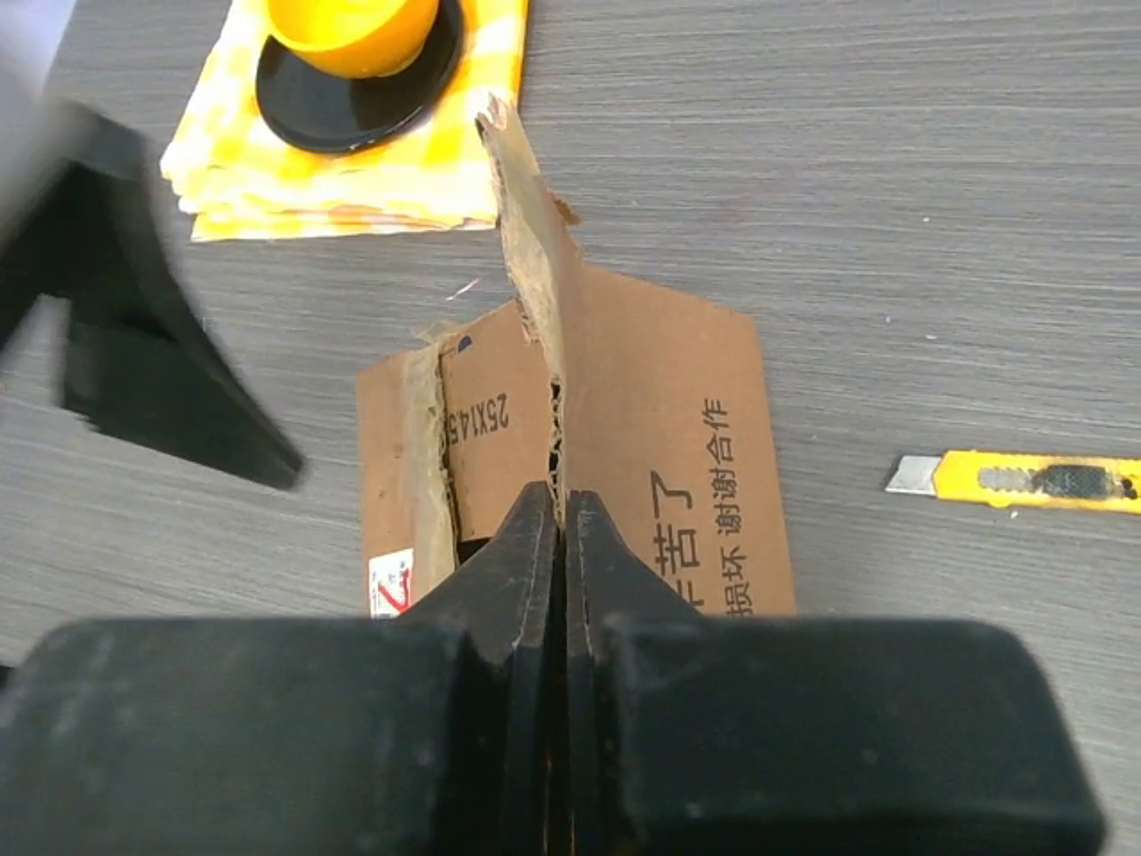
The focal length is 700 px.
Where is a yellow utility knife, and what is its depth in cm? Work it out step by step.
Location: (1001, 480)
Opposite edges: (1013, 506), (1015, 456)
Span in pixels = sqrt((1015 - 1013)**2 + (506 - 456)**2) = 50 px
True span ~ 2.2 cm
Depth = focal length * true span / span in pixels = 700 * 2.2 / 50 = 30.8 cm
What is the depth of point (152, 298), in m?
0.183
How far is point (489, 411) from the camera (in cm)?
24.2
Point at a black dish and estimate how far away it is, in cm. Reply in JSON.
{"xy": [323, 115], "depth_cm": 44.8}
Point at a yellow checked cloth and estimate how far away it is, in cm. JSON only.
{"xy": [246, 186], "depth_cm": 44.7}
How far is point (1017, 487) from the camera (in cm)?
30.5
